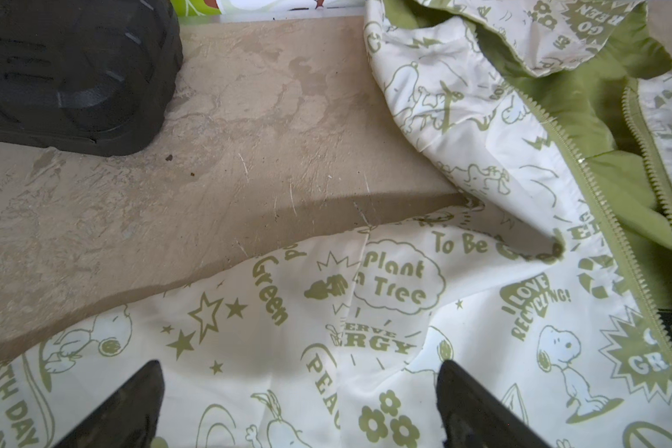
left or right for the green zipper located at 598,206
Looks like right.
How far does the TCP still need to travel forward to reach the level of the green zipper located at 598,206?
Estimated 4 in.
